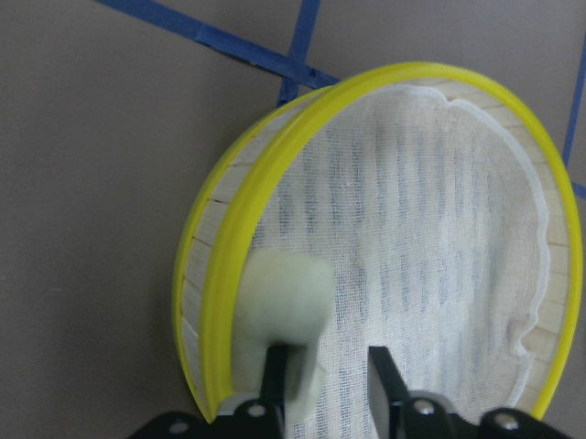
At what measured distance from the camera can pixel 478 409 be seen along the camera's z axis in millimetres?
253

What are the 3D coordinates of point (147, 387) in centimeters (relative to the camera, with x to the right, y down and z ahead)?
(-6.9, 7.9, 19.7)

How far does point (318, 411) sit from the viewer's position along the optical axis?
0.679 ft

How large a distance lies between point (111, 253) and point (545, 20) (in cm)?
33.0

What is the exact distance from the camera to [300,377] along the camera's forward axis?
0.534 ft

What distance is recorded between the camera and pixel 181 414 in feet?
0.351

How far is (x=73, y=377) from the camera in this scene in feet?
0.597

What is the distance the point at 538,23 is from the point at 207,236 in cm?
29.2

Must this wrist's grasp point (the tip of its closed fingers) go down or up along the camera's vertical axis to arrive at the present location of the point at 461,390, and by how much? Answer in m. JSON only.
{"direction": "down", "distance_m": 0.045}

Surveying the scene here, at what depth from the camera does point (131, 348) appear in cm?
19.2

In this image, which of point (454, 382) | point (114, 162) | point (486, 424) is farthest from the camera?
point (454, 382)

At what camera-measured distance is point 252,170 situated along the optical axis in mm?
154

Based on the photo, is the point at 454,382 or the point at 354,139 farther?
the point at 454,382

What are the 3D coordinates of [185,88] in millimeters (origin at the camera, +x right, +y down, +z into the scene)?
(-51, -60, 194)

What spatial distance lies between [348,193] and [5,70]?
0.151 meters

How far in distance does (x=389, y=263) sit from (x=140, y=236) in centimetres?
12.5

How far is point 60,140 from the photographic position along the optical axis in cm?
17.3

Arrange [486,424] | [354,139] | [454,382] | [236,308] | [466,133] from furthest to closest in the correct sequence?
1. [454,382]
2. [466,133]
3. [354,139]
4. [236,308]
5. [486,424]

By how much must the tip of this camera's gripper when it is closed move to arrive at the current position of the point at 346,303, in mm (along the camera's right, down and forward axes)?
(13, -16, 52)

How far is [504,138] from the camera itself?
0.229 m

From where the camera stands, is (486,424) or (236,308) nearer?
(486,424)

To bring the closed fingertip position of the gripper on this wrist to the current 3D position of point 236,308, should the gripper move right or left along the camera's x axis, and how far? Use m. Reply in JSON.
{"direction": "left", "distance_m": 0.034}

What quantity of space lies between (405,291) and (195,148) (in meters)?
0.132

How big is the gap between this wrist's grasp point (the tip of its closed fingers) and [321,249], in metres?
0.060

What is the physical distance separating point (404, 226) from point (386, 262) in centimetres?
2.2

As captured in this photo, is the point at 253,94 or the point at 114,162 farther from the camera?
the point at 253,94

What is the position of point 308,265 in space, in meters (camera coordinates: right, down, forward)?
(0.004, 0.018, 0.166)
